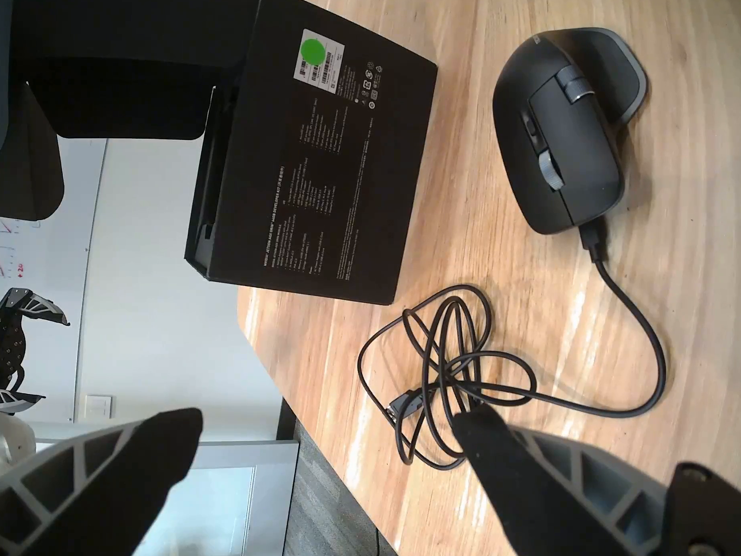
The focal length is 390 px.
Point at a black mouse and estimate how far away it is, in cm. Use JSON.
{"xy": [570, 86], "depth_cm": 15.4}
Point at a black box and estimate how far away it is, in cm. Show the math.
Pixel: (314, 144)
Opposite edges: (284, 290), (338, 15)
Apparent size = √((338 − 284)² + (290 − 15)²) = 280 px
Physical size ≈ 20.7 cm
Distance from the camera = focal length × physical size / apparent size = 390 × 20.7 / 280 = 28.8 cm
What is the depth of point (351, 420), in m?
0.369
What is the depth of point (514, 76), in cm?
18.2
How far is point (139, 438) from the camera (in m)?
0.082
